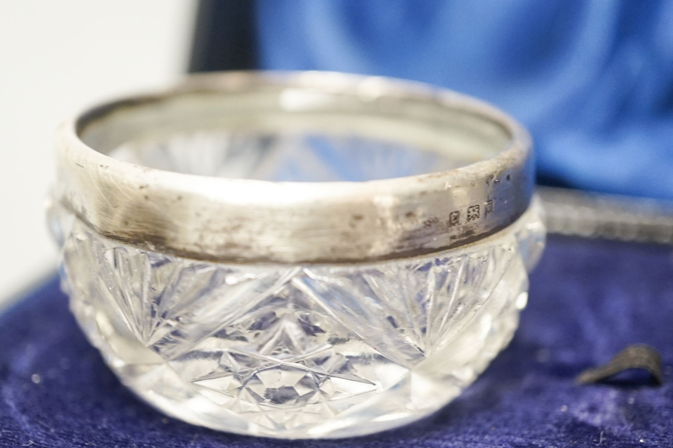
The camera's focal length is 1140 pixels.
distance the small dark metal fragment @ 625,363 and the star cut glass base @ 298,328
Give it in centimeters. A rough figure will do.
~5 cm
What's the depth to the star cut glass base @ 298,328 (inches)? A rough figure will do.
The camera is 5 in from the star cut glass base @ 298,328.
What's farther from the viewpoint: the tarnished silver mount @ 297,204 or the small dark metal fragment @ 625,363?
Looks like the small dark metal fragment.
